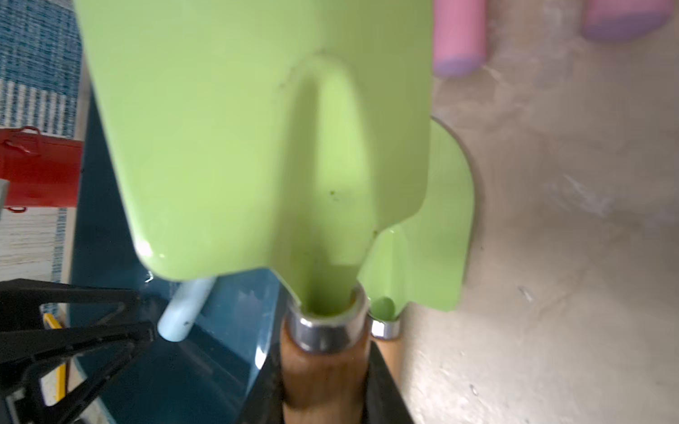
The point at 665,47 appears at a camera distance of 12.5 cm.
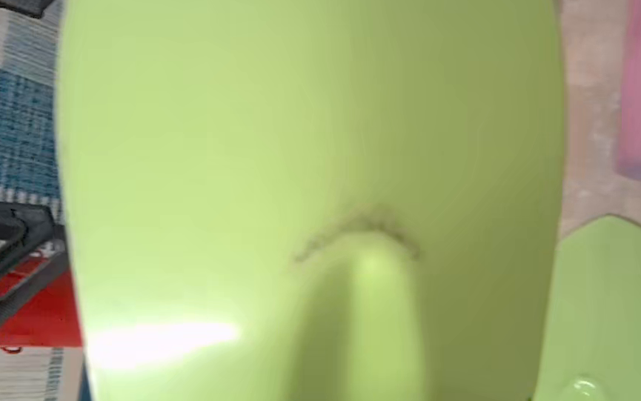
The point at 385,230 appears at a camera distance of 5.5 cm.
